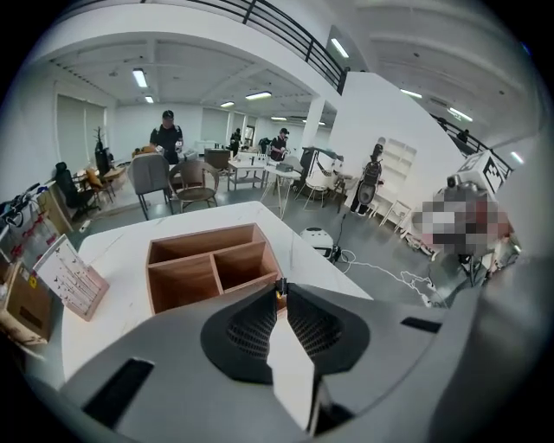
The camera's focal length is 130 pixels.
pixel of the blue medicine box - Blue medicine box not found
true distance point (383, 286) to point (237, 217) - 1763 mm
